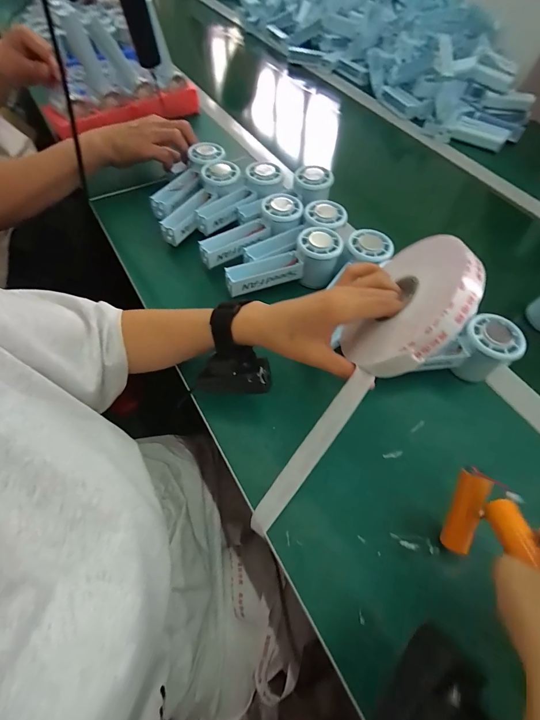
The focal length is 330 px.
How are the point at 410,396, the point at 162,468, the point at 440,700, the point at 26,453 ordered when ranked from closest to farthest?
the point at 440,700
the point at 26,453
the point at 410,396
the point at 162,468

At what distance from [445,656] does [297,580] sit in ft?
0.404

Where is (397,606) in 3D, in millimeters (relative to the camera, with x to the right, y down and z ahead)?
(101, 195, 260)

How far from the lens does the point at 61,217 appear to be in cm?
62.1

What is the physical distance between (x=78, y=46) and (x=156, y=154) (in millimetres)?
255

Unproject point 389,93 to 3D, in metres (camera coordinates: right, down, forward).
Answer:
(0.271, -0.605, 0.742)

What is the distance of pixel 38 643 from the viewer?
172mm

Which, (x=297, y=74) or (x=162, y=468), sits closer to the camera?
(x=162, y=468)

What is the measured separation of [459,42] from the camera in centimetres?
74.0

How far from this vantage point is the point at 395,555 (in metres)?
0.282

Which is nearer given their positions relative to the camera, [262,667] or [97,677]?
[97,677]

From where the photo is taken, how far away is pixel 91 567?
209mm

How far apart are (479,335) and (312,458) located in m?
0.223

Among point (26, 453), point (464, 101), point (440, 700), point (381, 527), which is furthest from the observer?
point (464, 101)

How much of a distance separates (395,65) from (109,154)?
665 millimetres

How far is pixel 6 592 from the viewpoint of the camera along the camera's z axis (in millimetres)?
161

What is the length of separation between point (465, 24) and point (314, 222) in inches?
28.39

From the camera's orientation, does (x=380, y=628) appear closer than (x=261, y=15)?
Yes

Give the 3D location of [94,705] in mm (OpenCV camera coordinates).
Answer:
(-90, 178, 168)

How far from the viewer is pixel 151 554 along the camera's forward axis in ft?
0.819

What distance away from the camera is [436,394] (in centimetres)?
37.0

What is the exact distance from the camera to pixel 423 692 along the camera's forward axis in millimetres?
168
